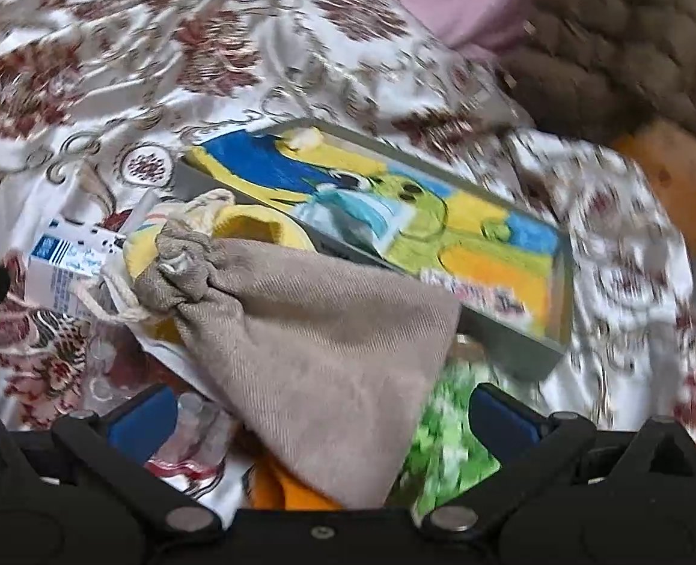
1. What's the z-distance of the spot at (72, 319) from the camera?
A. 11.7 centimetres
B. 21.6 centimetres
B
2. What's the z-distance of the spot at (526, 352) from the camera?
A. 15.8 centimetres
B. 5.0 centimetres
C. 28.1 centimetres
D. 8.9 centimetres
C
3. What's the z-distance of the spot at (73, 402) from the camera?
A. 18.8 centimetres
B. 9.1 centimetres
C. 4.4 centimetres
A
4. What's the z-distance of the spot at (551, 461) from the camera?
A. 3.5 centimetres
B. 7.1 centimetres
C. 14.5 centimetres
B
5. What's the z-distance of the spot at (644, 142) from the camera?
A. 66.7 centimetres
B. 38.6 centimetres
A
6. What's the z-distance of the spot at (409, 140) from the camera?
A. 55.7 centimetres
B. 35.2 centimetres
A
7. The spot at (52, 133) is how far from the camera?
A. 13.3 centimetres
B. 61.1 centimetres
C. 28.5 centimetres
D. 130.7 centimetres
C
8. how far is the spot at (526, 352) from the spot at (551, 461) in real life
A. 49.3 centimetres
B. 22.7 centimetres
B
